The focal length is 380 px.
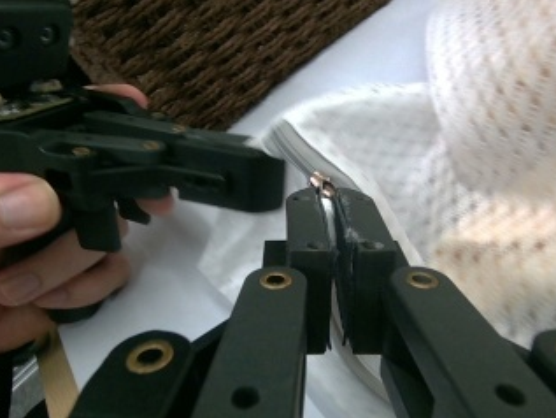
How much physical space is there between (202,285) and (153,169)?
0.075 m

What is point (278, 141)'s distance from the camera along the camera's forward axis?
5.17 inches

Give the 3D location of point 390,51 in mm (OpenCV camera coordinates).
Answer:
(73, -101, 241)

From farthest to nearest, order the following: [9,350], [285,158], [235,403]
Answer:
[9,350] → [285,158] → [235,403]

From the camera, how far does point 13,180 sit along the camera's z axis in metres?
0.132

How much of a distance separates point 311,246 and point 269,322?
2.4 cm

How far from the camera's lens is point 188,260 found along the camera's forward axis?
20.2cm

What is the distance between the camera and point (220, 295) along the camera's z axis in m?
0.179

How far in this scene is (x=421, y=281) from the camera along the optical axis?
0.074 metres

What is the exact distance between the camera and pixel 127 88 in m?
0.185

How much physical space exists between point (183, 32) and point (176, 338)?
0.206 m

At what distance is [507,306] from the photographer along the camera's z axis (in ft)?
0.374

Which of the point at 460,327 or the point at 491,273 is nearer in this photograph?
the point at 460,327

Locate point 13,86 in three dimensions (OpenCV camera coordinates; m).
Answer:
(-0.098, -0.045, 0.147)

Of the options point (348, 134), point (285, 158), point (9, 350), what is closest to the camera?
point (285, 158)

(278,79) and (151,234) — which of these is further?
(278,79)

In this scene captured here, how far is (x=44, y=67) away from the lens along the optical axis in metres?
0.153

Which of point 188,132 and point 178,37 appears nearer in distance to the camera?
point 188,132

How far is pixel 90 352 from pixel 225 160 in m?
0.130

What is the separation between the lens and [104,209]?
0.471 ft

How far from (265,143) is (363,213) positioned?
0.170 ft

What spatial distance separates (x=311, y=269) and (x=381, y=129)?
0.106 m

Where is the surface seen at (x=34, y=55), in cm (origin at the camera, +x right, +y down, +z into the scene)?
(-9.0, -5.7, 14.7)
